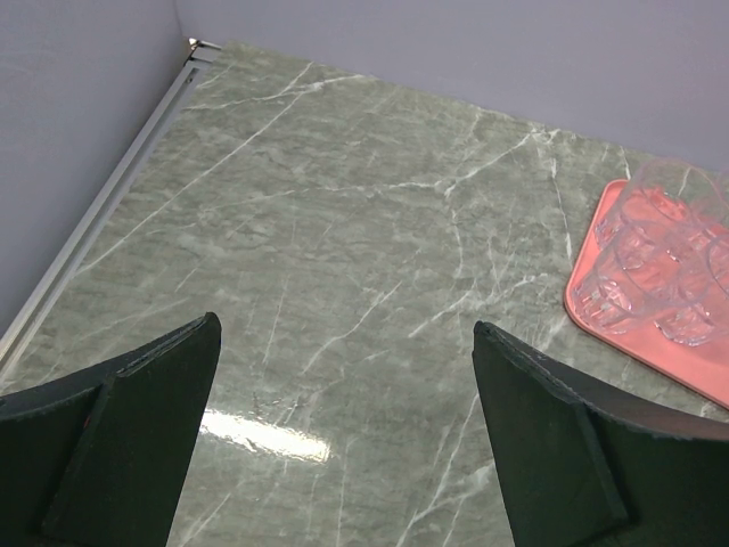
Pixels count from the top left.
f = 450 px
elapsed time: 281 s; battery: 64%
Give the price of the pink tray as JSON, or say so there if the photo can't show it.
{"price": null, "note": "can't tell from the photo"}
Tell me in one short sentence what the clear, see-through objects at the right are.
They are clear drinking cups or glasses.
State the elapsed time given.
281 s
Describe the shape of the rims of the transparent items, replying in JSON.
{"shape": "round"}
Q: distance between the surface at (664,431) and the grey-green marble tabletop at (342,194), in millimeters? A rough figure will do. Just the number.
438
I'd like the distance from the camera to the grey-green marble tabletop at (342,194). Measure in millimeters. A rough figure will do. Just the number.
481
